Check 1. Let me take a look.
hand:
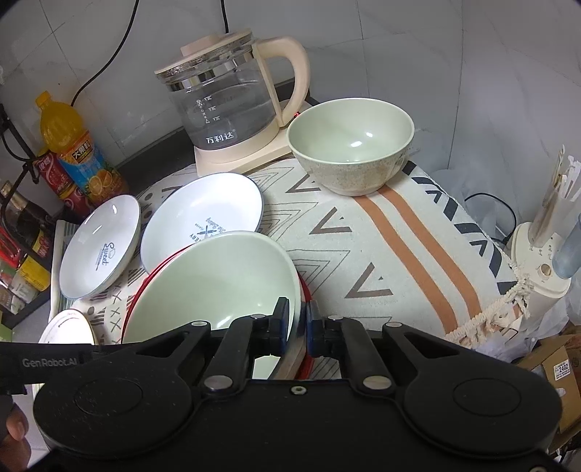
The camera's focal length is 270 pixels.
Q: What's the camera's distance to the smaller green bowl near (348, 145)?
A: 0.348 metres or so.
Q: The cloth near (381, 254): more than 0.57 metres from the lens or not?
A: no
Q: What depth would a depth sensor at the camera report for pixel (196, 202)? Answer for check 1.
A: Depth: 0.354 metres.
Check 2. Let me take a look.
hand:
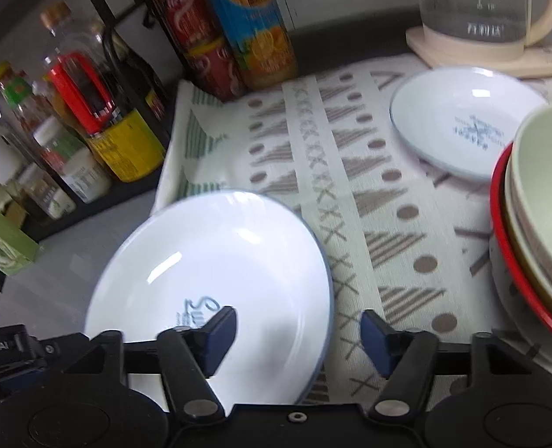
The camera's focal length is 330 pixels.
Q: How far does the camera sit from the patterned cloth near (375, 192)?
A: Somewhere near 0.259 metres.
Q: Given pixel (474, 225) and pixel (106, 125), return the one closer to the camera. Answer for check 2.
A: Pixel (474, 225), it seems.
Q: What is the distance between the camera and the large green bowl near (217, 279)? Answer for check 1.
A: 0.200 metres.
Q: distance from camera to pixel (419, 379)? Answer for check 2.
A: Its depth is about 0.063 metres.
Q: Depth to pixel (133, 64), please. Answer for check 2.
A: Looks like 0.336 metres.
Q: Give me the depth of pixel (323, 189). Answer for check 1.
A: Somewhere near 0.334 metres.
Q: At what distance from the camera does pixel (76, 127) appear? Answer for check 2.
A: Around 0.341 metres.
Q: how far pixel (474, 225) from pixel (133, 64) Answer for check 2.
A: Approximately 0.398 metres.
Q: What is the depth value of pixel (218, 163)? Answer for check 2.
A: Maybe 0.349 metres.
